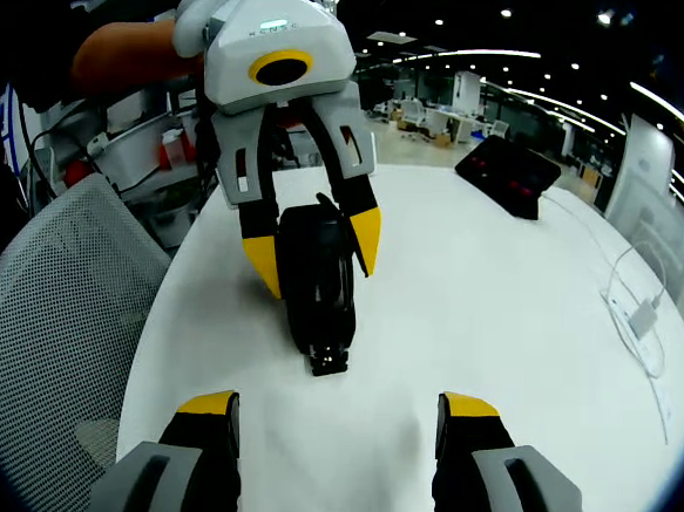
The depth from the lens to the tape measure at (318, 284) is 5.5 in.
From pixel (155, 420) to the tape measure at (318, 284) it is 6.4 in.
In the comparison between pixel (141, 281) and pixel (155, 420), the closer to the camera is pixel (155, 420).
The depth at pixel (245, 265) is 10.0 in.
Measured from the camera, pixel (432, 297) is 8.5 in away.
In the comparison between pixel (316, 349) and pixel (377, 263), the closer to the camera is pixel (316, 349).
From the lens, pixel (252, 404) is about 5.4 in away.
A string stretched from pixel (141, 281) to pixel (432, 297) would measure 12.4 in.
